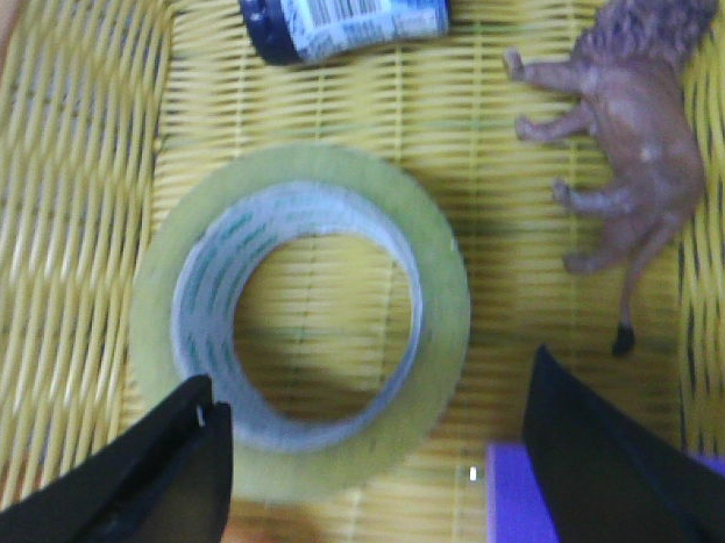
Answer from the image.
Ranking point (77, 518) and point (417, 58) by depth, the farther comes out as point (417, 58).
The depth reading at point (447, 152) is 24.1 centimetres.
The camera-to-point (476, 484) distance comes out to 21.4 centimetres.
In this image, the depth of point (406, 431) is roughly 17.3 centimetres.
